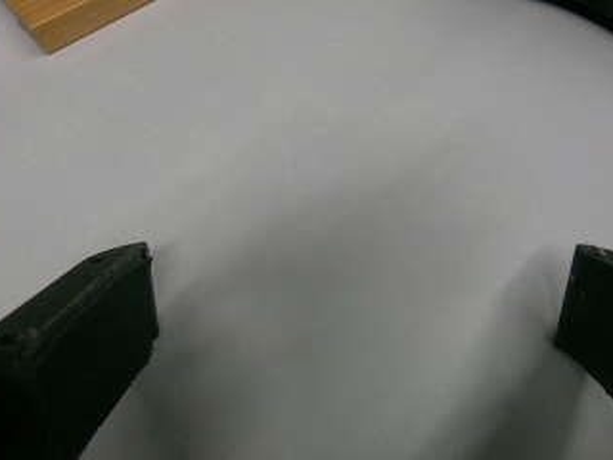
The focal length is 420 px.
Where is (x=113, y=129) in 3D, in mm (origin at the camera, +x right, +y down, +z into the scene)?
(-60, -31, 130)

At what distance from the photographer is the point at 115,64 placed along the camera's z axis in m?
0.142

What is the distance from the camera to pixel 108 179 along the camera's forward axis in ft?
0.403

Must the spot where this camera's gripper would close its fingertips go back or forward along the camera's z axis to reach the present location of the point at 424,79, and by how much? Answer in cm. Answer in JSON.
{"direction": "forward", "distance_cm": 2.3}

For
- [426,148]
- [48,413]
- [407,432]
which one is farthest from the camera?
[426,148]

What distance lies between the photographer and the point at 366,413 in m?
0.094

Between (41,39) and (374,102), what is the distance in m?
0.112

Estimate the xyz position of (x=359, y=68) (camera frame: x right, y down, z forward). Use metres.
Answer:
(0.018, -0.054, 0.139)

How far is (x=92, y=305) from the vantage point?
66mm

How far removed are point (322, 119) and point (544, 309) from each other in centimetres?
8.3

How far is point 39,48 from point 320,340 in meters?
0.139

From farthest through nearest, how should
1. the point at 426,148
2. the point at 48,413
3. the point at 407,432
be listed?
the point at 426,148
the point at 407,432
the point at 48,413

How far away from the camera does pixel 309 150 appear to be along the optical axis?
0.125m

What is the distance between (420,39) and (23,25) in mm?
141

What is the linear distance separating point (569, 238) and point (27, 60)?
0.593 feet

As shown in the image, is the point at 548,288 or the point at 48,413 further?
the point at 548,288

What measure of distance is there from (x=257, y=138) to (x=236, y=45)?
4.1 cm

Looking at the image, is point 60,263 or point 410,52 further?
point 410,52

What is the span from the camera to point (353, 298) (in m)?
0.106

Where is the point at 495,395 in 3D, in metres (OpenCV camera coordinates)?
(0.044, 0.039, 0.095)

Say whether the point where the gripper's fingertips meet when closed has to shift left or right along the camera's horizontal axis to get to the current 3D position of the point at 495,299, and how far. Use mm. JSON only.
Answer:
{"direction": "right", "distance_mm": 35}

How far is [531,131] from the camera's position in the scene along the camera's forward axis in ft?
0.416

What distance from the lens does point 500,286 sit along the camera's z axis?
10.6cm

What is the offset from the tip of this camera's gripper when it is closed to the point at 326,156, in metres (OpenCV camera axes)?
(-0.007, -0.030, 0.011)

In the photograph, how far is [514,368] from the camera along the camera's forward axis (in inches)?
3.85

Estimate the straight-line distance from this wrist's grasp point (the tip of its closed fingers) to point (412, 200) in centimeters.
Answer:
2.4
